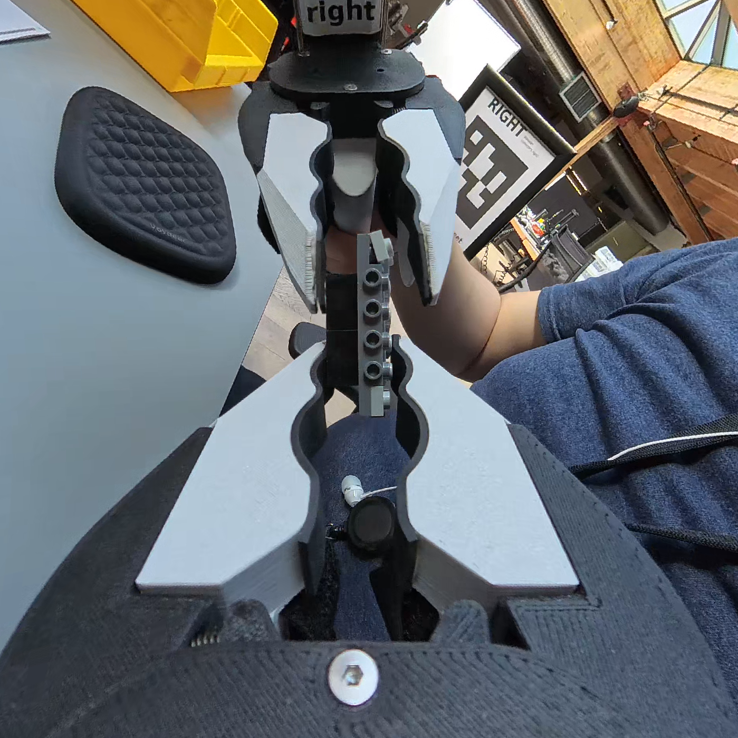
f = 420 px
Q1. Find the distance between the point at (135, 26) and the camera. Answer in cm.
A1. ~43.4 cm

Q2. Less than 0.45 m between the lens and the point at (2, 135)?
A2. Yes

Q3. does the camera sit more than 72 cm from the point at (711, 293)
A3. No

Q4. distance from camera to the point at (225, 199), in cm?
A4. ~38.6 cm

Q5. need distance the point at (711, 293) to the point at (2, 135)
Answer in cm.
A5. ~48.3 cm

